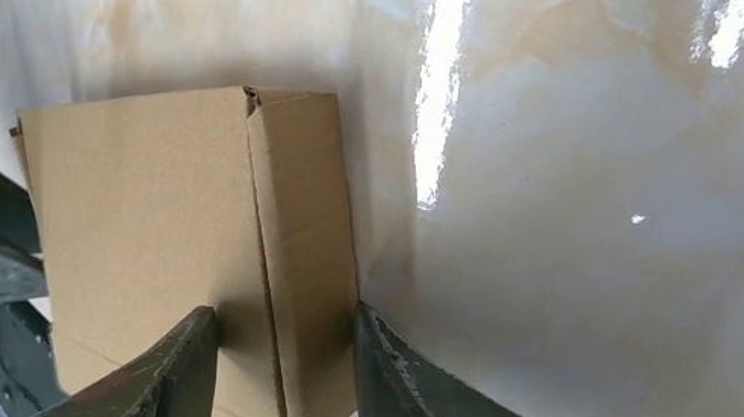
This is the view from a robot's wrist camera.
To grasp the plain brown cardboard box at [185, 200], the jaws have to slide left.
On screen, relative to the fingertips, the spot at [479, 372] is lower.
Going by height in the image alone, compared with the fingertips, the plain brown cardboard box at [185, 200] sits higher.
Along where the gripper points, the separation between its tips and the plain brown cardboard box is 2.3 cm.
